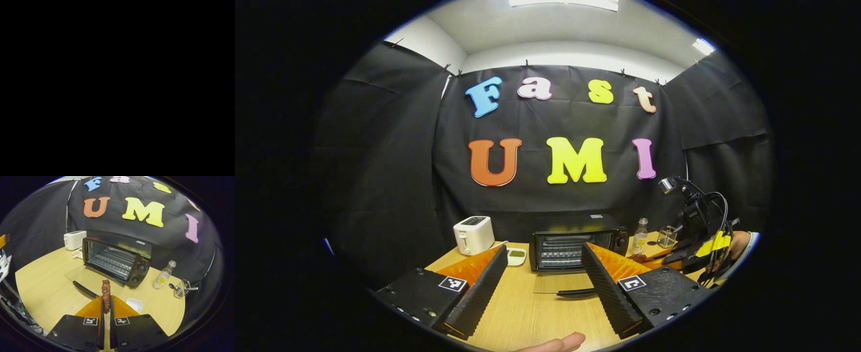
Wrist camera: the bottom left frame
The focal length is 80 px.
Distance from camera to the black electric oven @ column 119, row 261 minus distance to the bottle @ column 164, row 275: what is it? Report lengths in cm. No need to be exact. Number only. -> 14
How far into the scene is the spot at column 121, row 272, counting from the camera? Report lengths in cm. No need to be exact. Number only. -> 43
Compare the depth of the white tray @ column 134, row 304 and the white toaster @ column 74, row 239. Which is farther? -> white toaster
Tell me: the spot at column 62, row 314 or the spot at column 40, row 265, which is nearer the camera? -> spot at column 62, row 314
